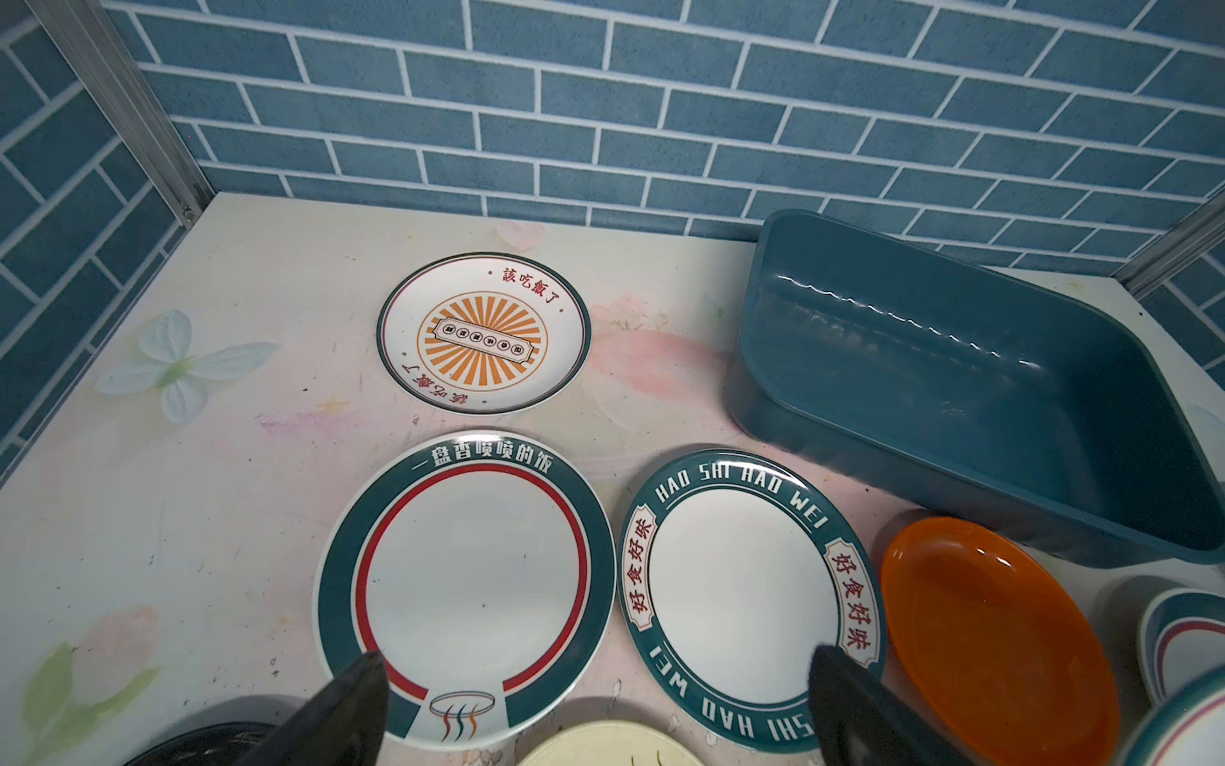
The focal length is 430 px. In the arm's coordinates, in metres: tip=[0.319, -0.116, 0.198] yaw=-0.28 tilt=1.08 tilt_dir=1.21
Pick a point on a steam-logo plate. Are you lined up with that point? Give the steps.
Steam-logo plate: pixel (464, 583)
Where the gripper would land if lowered vertically: (545, 712)
Offset right in the image ~ -0.056 m
Offset up in the image ~ 0.068 m
Image right, in the arm's axes = (cos(yaw), sin(yaw)) = (cos(-0.28), sin(-0.28)) = (0.961, -0.276)
Image up, in the arm's axes = (-sin(yaw), cos(yaw)) = (0.276, 0.961)
Move = offset right * image right + offset up * image up = -0.056 * (0.961, -0.276) + 0.068 * (0.276, 0.961) = (-0.035, 0.081) m
Target = tip + move = (0.319, -0.116) + (-0.035, 0.081) = (0.284, -0.035) m
Distance to move = sqrt((-0.035)**2 + 0.081**2) = 0.088 m
Lined up (within 0.02 m)? 0.088 >= 0.02, so no
